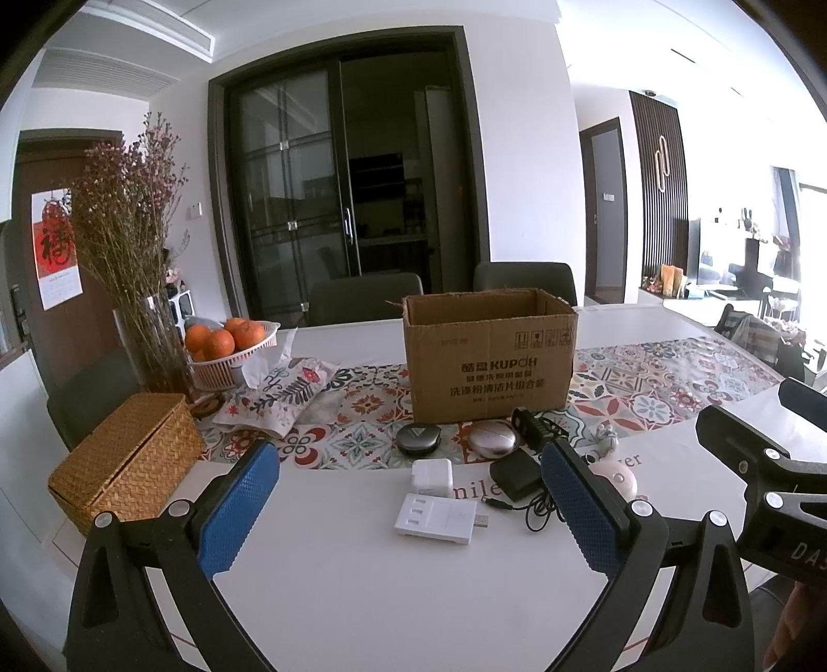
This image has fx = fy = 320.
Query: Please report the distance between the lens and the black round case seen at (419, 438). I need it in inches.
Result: 14.9 inches
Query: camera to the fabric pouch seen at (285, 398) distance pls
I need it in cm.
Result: 44.8 centimetres
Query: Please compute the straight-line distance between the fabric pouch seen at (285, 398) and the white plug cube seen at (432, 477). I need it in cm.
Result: 25.7 centimetres
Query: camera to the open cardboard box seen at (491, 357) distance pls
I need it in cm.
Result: 39.2 centimetres
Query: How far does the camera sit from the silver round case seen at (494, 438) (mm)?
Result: 362 millimetres
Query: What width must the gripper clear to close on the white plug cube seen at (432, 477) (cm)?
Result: 4.3 centimetres
